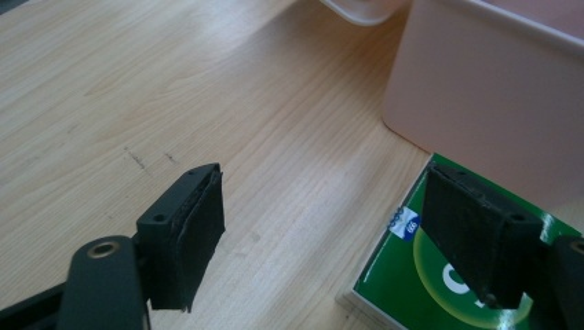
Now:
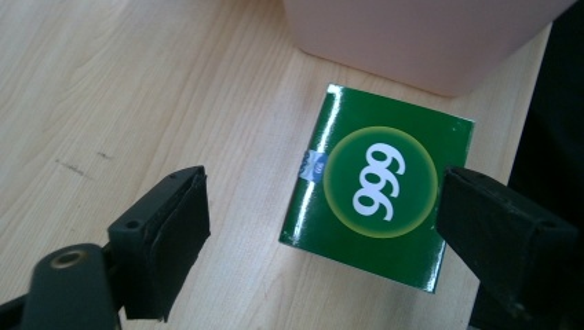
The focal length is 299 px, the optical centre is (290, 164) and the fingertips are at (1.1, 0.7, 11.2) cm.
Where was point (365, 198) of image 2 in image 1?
[457, 274]
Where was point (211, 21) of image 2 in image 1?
[309, 77]
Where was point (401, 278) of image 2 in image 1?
out of view
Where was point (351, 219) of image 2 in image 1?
[440, 293]
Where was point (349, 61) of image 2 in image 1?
[429, 146]
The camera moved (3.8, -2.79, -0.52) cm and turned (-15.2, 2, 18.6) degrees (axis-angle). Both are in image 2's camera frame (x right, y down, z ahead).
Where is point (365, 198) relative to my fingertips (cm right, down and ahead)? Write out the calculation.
In image 1: (457, 274)
Lens distortion: small
Without the rotation = (457, 274) rotated by (15.2, -2, -18.6) degrees = (450, 137)
Shift in x = 450 - 365 = 85 px
Pixels from centre = 450 - 290 = 160 px
Depth = (focal length * move right - pixels from centre * move ahead) / shift = (299 * 3.8 - 160 * (-0.52)) / 85 = (1136.2 - (-83.2)) / 85 = 1219.4 / 85 = 14.3 cm
Right of the camera = (x - centre x) * depth / focal length = (365 - 290) * 14.3 / 299 = 3.6 cm
Down from the camera = (y - centre y) * depth / focal length = (198 - 164) * 14.3 / 299 = 1.6 cm
From the fingertips = (right, down, depth) - fingertips = (3.6, 1.6, 14.3) - (1.1, 0.7, 11.2) = (2.5, 0.9, 3.1) cm
Between the fingers? no
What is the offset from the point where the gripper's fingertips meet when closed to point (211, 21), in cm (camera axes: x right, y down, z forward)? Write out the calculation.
In image 1: (309, 77)
Lens distortion: small
Without the rotation = (309, 77) rotated by (15.2, -2, -18.6) degrees = (254, -17)
Shift in x = 254 - 211 = 43 px
Pixels from centre = 254 - 290 = -36 px
Depth = (focal length * move right - pixels from centre * move ahead) / shift = (299 * 3.8 - (-36) * (-0.52)) / 43 = (1136.2 - 18.72) / 43 = 1117.48 / 43 = 26.0 cm
Right of the camera ≈ -6.9 cm
Down from the camera ≈ -12.6 cm
From the fingertips = (right, down, depth) - fingertips = (-6.9, -12.6, 26.0) - (1.1, 0.7, 11.2) = (-8.0, -13.3, 14.8) cm
Between the fingers? no
